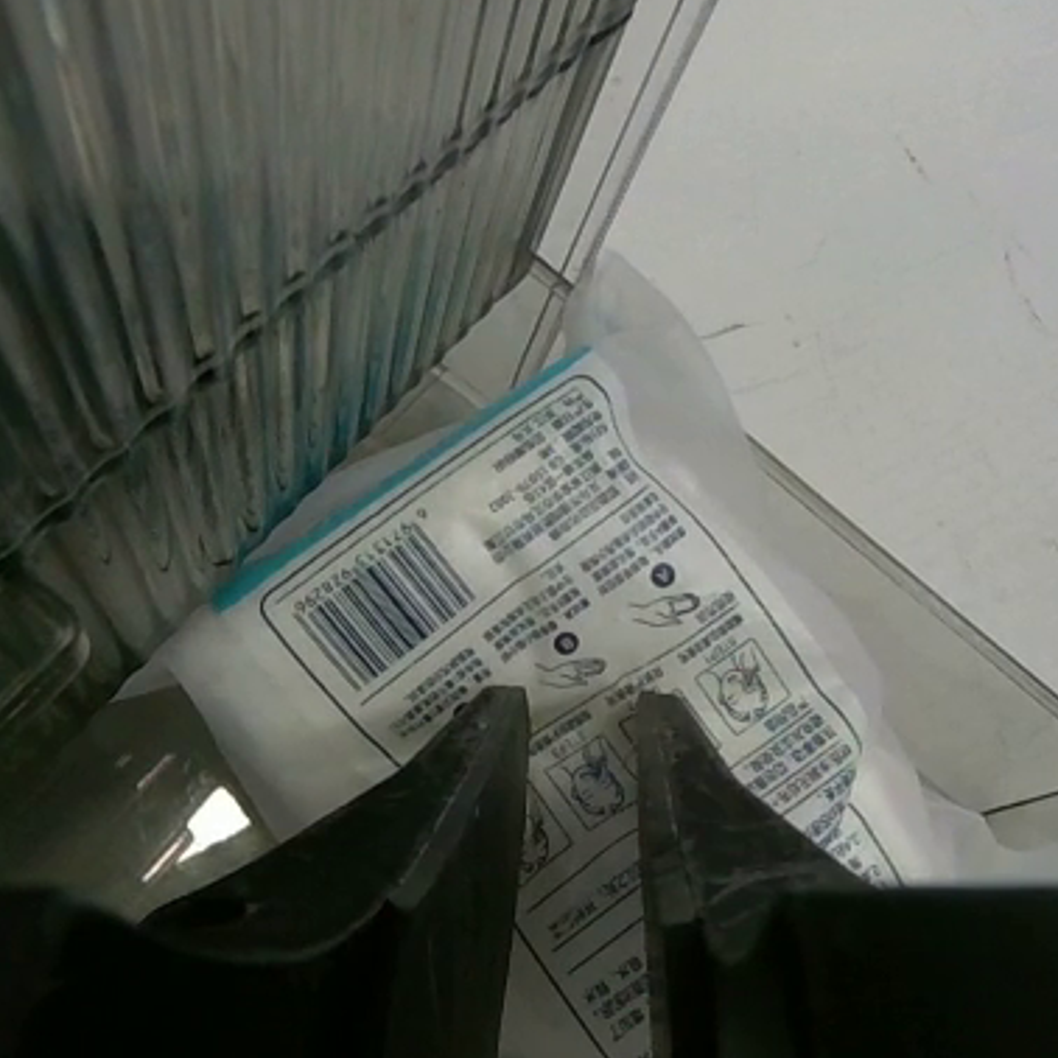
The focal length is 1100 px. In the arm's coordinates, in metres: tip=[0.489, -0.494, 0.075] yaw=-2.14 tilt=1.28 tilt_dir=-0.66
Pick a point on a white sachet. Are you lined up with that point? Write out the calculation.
White sachet: pixel (555, 555)
Spot straight below the gripper: (577, 716)
Offset right in the picture: about -0.007 m
Offset up in the picture: about 0.017 m
Picture right, in the arm's axes = (cos(yaw), sin(yaw)) = (cos(-2.14), sin(-2.14)) = (-0.539, -0.842)
Picture up, in the arm's axes = (-sin(yaw), cos(yaw)) = (0.842, -0.539)
Move = offset right * picture right + offset up * picture up = -0.007 * (-0.539, -0.842) + 0.017 * (0.842, -0.539) = (0.018, -0.003) m
New position = tip + move = (0.489, -0.494) + (0.018, -0.003) = (0.507, -0.497) m
Length of the move = sqrt(0.018^2 + (-0.003)^2) = 0.018 m
Lined up (within 0.02 m)? 0.018 < 0.02, so yes
